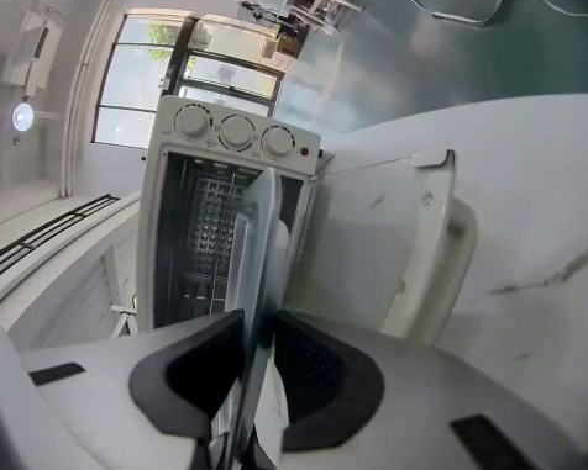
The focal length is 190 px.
Input: What's the distance between the surface at x=161, y=91 and the surface at x=171, y=165 in meters? A rough figure will do.
Output: about 4.7 meters
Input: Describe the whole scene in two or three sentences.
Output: A gripper with black fingertips holds a thin, grey, plate-like object in front of an open white toaster oven, which appears tilted sideways in the view. The oven sits on a white surface with grey marble-like veining, and its door is folded down. Windows and a greenish floor are visible in the background.
Input: Depth of the surface at x=106, y=275 from the viewer in meters? A rough figure will do.
Output: about 2.2 meters
Input: How far does the camera sit from the surface at x=109, y=137 in meters? A rough figure will do.
Output: about 2.6 meters
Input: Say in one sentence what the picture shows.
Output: The picture shows a gripper holding a flat grey object in front of a white toaster oven with its door open.
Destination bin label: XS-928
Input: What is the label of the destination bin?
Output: XS-928
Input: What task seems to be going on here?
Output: The gripper seems to be moving a thin, grey, plate-like object into or out of a toaster oven.
